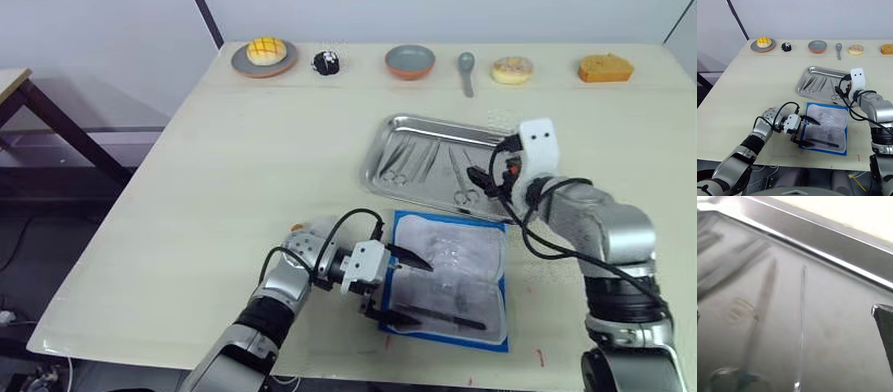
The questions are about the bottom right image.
Quick one: point (829, 284) or point (726, 229), which is farther out from the camera? Reply in plain English.
I think point (726, 229).
Quick one: the thin rod @ (801, 325) or point (709, 230), which is farther out from the camera? Reply in plain English.
I think point (709, 230).
Quick one: point (838, 353) or point (829, 291), which is farther out from the camera? Reply in plain English.
I think point (829, 291).
How far does the camera sit from point (715, 308)? [mm] Reply in plain English.
Estimated at 203 mm.
Kindly provide the distance between the thin rod @ (801, 325) and point (709, 230). [mm] Reply in plain English.
I'd say 156 mm.
Give me the range from the camera to point (804, 341). [mm] Reply in plain English.
Approximately 185 mm.
